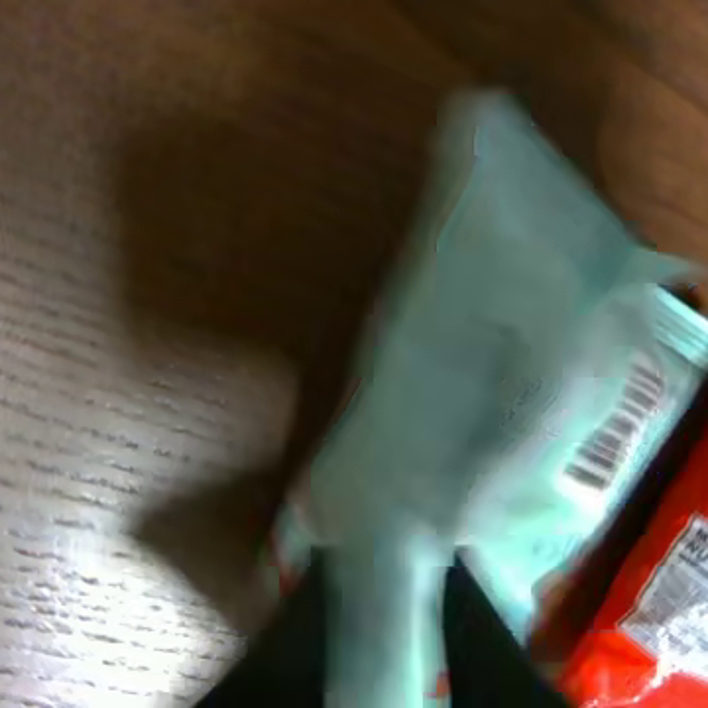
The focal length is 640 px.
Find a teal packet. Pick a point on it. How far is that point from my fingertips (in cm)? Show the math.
Where the fingertips would meet: at (374, 581), depth: about 9.5 cm
Teal packet: at (512, 333), depth: about 11.4 cm
Forward = object depth - fingertip depth = 11.4 - 9.5 = 1.9 cm
Right of the fingertips: about 2.4 cm
Down from the fingertips: about -3.8 cm
Total distance = sqrt(forward^2 + right^2 + down^2) = sqrt(1.9^2 + 2.4^2 + (-3.8)^2) = 4.9 cm
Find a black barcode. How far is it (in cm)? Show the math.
Location: (606, 449)
Opposite edges: (584, 485), (656, 368)
Size in pixels = sqrt((656 - 584)^2 + (485 - 368)^2) = 137 px
Actual size: about 2.6 cm
Distance = focal length * actual size / size in pixels = 640 * 2.6 / 137 = 12.1 cm
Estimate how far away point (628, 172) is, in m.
0.128
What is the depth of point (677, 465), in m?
0.150
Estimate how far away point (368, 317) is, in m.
0.124
